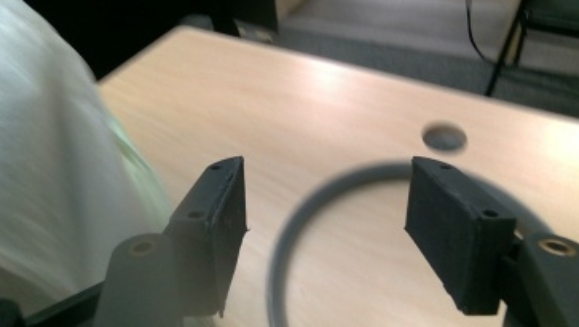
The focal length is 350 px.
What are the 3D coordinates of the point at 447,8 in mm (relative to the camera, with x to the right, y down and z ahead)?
(810, -793, 1736)

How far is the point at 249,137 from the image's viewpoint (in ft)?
1.488

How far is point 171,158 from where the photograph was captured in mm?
454

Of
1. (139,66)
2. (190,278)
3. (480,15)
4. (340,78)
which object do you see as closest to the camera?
(190,278)

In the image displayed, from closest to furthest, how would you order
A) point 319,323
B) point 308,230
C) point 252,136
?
point 319,323
point 308,230
point 252,136

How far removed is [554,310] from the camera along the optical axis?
5.1cm

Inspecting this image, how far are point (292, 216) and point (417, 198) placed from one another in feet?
0.849

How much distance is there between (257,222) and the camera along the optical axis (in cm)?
37.0

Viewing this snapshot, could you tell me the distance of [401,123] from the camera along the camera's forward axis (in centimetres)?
42.6

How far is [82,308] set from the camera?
0.062 meters

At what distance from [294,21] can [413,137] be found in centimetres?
170.2

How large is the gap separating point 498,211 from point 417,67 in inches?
62.24

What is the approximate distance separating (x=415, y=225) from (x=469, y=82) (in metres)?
1.509

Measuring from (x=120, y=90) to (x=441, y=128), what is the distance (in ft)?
1.642

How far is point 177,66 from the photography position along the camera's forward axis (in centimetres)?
59.6

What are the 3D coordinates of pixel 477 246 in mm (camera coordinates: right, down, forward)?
(39, 17, 70)

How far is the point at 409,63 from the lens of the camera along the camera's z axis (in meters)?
1.531

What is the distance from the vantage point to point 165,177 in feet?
1.423

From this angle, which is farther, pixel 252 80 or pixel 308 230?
pixel 252 80

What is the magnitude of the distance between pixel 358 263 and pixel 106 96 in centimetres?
48.8

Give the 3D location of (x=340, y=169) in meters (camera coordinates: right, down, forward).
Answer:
(0.059, 0.007, 0.395)

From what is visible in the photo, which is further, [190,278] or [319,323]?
[319,323]

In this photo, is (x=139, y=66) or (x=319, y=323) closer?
(x=319, y=323)
